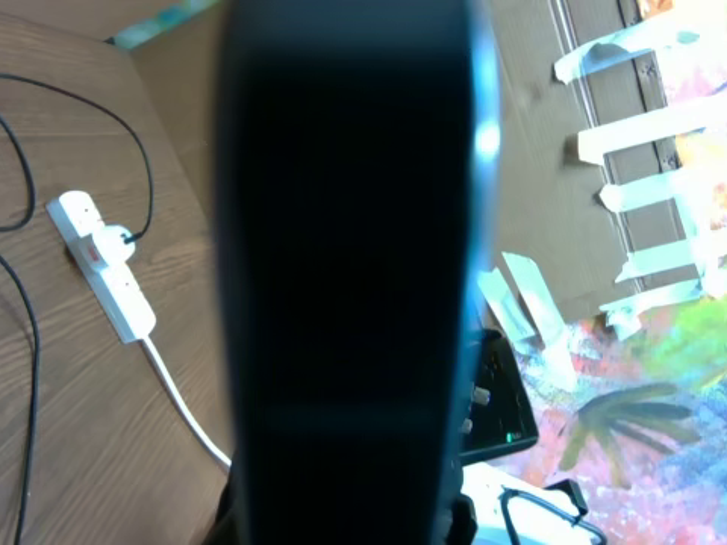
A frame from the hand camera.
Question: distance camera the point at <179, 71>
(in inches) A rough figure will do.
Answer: 37 in

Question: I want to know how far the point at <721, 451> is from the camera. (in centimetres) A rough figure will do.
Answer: 108 cm

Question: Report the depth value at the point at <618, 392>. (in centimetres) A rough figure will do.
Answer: 105 cm

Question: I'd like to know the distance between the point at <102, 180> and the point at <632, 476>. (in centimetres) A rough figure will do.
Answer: 121 cm

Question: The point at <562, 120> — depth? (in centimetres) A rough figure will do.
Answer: 90 cm

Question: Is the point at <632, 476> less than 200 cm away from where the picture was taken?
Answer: Yes

